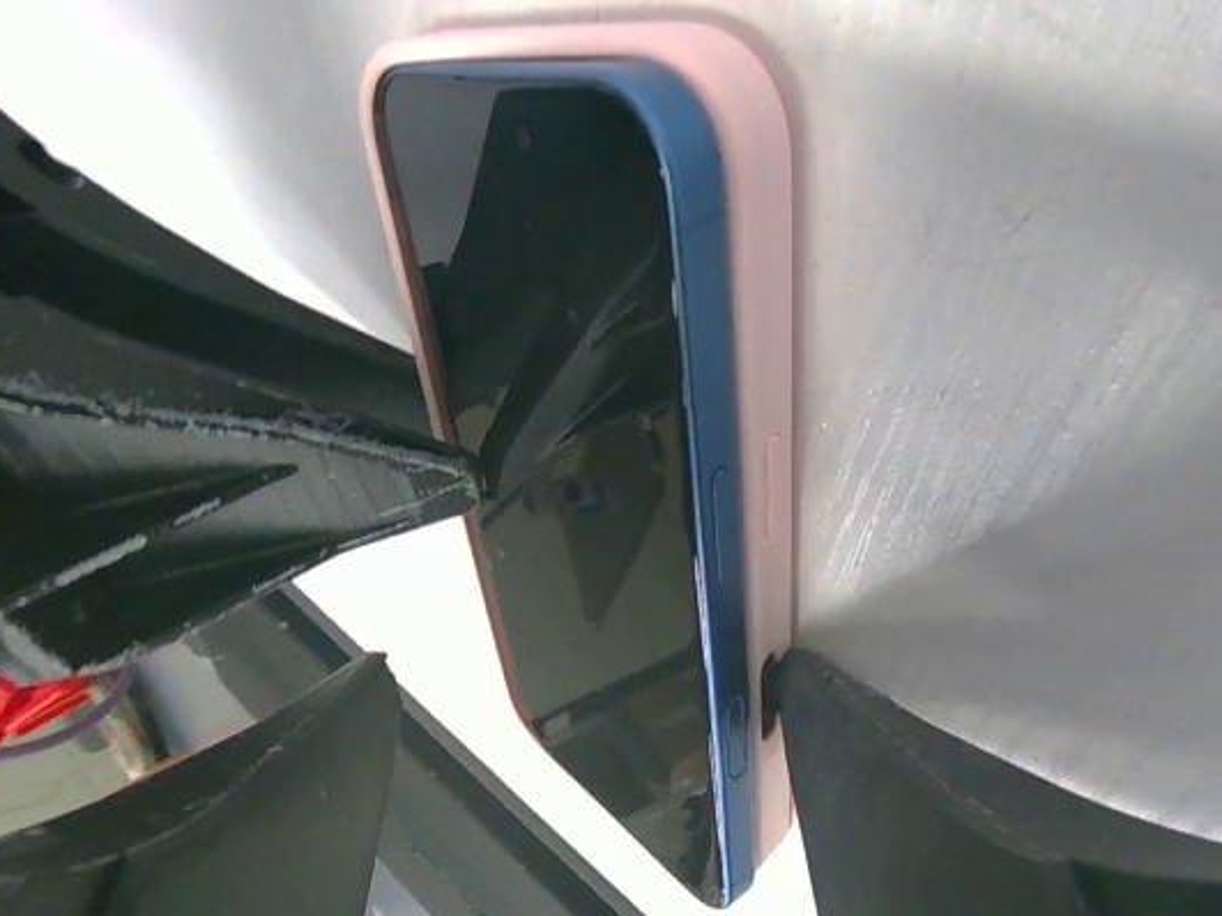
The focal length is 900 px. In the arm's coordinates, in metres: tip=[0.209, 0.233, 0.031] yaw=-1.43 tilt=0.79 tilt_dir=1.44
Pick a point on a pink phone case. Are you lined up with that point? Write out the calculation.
Pink phone case: pixel (730, 81)
Going straight down, the gripper lands at: (614, 652)
Error right in the picture ≈ 0.006 m
Error up in the picture ≈ 0.086 m
Picture right, in the arm's axes = (cos(yaw), sin(yaw)) = (cos(-1.43), sin(-1.43)) = (0.140, -0.990)
Picture up, in the arm's axes = (-sin(yaw), cos(yaw)) = (0.990, 0.140)
Move = error right × picture right + error up × picture up = 0.006 × (0.140, -0.990) + 0.086 × (0.990, 0.140) = (0.086, 0.006) m
Goal = tip + move = (0.209, 0.233) + (0.086, 0.006) = (0.295, 0.239) m
Distance to move = √(0.086² + 0.006²) = 0.086 m
Lined up (within 0.02 m)? 0.086 ≥ 0.02, so no
